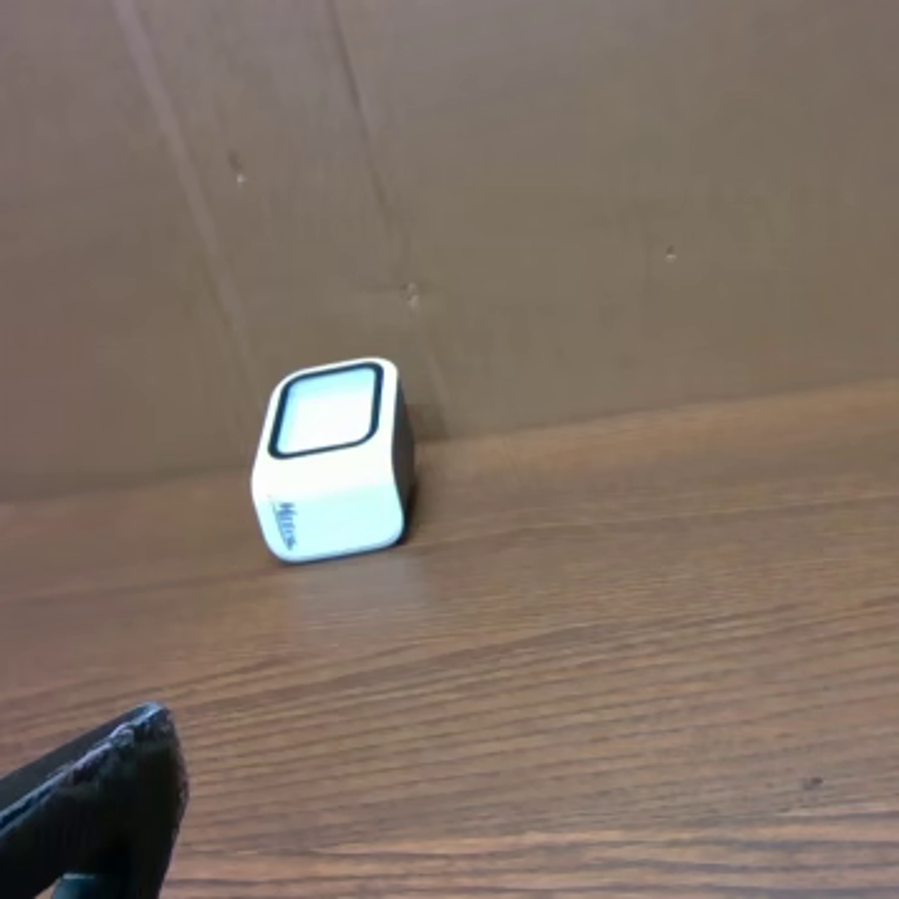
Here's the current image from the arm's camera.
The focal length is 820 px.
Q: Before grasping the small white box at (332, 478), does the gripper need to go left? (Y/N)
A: Y.
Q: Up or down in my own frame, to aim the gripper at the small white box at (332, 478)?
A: Down.
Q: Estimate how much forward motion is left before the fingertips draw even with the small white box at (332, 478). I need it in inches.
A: 14.5in.
